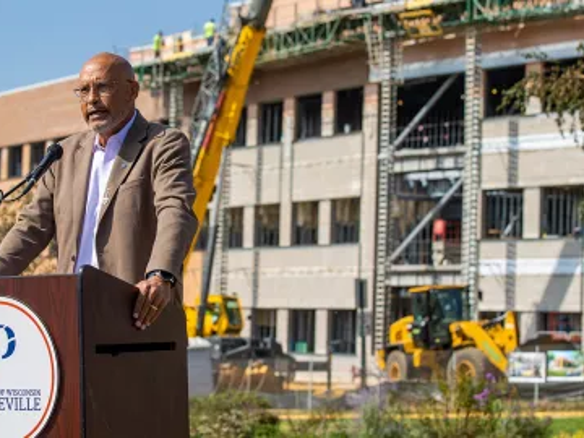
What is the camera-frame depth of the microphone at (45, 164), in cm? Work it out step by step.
Edge pixels: (60, 145), (26, 180)
Real span parallel to the image plane ≈ 19.5 cm
Apparent span = √((60 - 26)² + (180 - 145)²) = 49 px
Focal length ≈ 1370 px
Distance = focal length × real span / apparent span = 1370 × 19.5 / 49 = 545.2 cm
